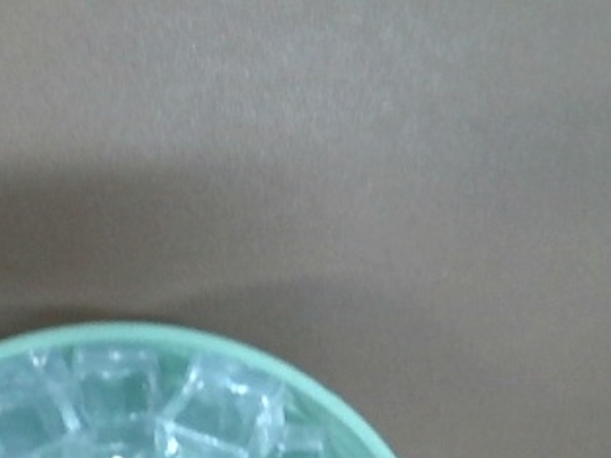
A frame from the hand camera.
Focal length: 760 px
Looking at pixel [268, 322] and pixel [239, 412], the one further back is pixel [268, 322].
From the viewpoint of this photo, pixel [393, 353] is 201 millimetres away.
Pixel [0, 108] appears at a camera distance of 175 millimetres.
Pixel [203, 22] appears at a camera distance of 183 millimetres.
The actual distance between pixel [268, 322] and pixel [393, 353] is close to 34 millimetres.
